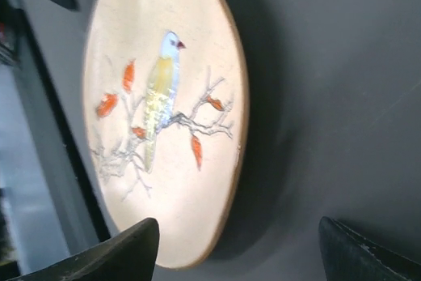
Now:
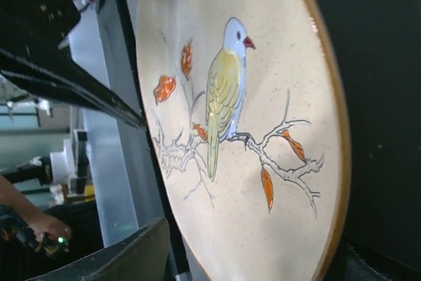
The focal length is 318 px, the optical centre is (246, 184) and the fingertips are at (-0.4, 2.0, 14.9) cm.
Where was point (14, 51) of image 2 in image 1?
out of view
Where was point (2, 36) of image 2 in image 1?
out of view
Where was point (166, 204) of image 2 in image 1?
[97, 225]
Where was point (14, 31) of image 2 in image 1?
out of view
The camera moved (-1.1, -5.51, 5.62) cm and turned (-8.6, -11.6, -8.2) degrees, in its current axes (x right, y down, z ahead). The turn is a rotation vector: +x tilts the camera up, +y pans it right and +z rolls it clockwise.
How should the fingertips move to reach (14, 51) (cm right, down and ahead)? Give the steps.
Same point in image 1: out of view, so can't triangulate
Depth ≈ 14.4 cm
Right of the camera ≈ -10.7 cm
Down from the camera ≈ -6.1 cm
From the fingertips = (right, down, depth) − fingertips = (-10.7, -6.1, 14.4) − (-0.4, 2.0, 14.9) = (-10.3, -8.1, -0.5) cm
Between the fingers? no
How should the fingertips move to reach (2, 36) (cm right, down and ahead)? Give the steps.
Same point in image 1: out of view, so can't triangulate
Depth ≈ 13.9 cm
Right of the camera = (x − centre x) × depth / focal length = (2 − 246) × 13.9 / 318 = -10.7 cm
Down from the camera = (y − centre y) × depth / focal length = (36 − 184) × 13.9 / 318 = -6.5 cm
From the fingertips = (right, down, depth) − fingertips = (-10.7, -6.5, 13.9) − (-0.4, 2.0, 14.9) = (-10.3, -8.5, -1.0) cm
Between the fingers? no
